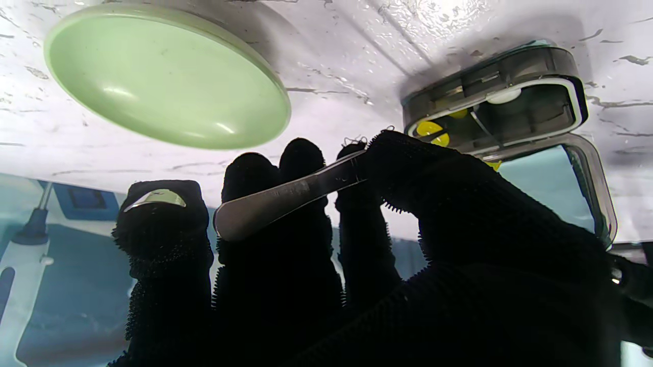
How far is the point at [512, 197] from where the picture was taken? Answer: 0.060 metres
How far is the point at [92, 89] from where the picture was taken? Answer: 0.131 metres
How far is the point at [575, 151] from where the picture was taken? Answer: 0.145 metres
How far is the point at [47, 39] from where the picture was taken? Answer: 0.096 metres
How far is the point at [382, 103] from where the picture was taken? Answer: 0.157 metres
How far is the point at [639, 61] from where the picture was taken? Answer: 0.118 metres
